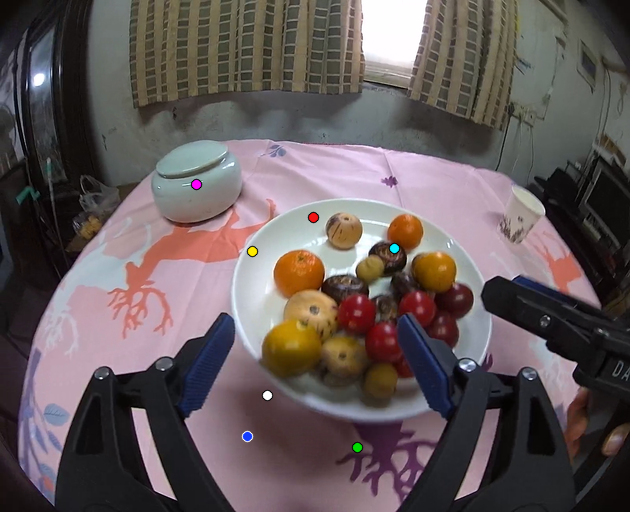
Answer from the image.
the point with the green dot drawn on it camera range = 0.13 m.
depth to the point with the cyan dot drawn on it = 0.25 m.
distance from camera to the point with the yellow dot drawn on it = 0.23 m.
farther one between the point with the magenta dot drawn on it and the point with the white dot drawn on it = The point with the magenta dot drawn on it.
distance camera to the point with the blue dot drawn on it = 0.14 m.
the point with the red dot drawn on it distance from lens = 0.29 m.
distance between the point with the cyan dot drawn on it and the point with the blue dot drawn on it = 0.23 m.
